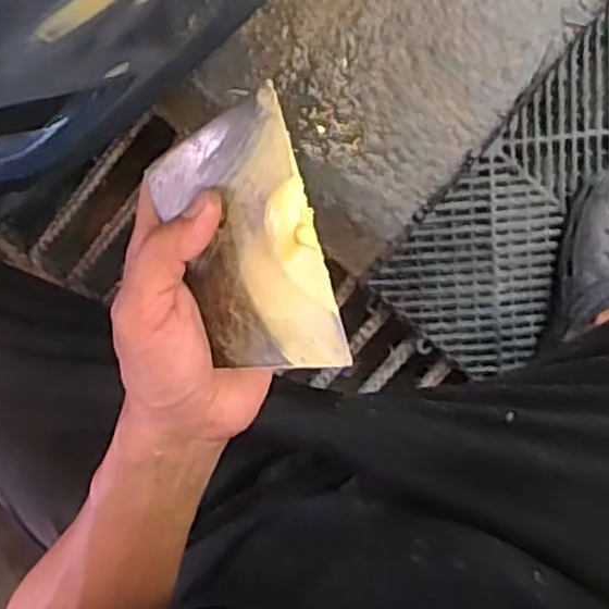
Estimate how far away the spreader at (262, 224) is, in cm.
34.7
